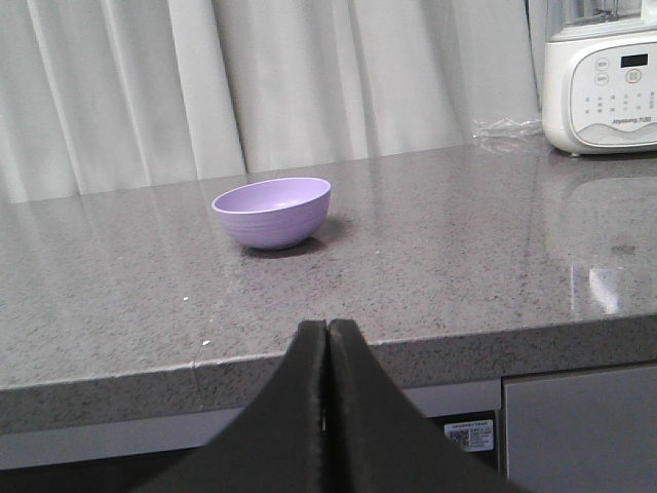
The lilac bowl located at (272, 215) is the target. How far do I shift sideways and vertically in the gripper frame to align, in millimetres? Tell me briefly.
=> You'd move 51 millimetres left and 98 millimetres down.
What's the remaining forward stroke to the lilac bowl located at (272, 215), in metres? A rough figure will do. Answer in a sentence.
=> The approach depth from the fingertips to the lilac bowl located at (272, 215) is about 0.38 metres.
